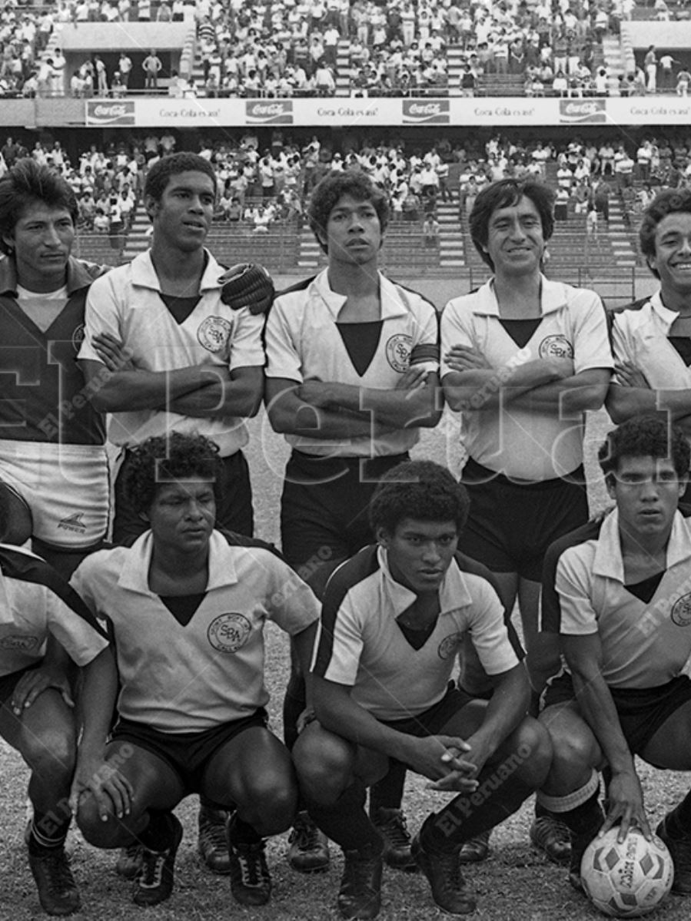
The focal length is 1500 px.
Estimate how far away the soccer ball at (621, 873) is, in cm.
441.8
